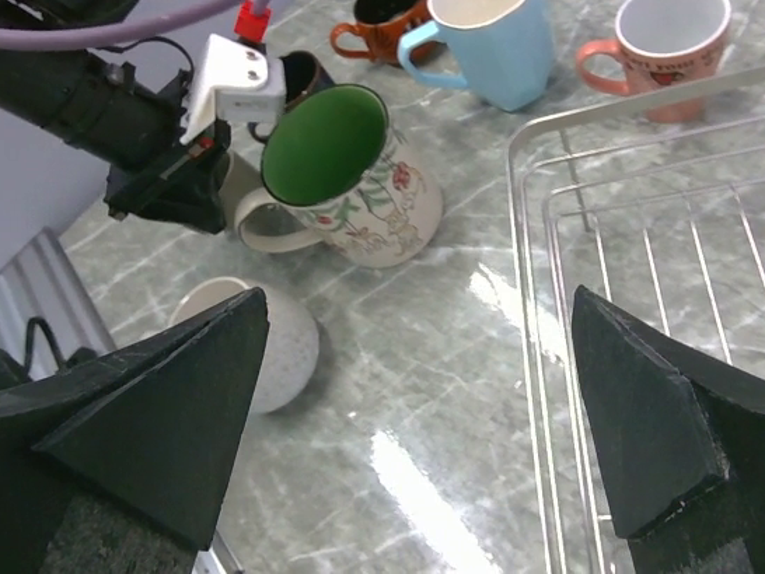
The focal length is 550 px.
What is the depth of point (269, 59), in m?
0.356
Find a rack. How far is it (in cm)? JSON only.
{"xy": [722, 227], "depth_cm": 37.3}
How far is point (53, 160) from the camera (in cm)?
59.4
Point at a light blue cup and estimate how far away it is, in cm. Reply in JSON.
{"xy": [506, 21], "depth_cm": 37.8}
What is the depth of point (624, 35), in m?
0.367
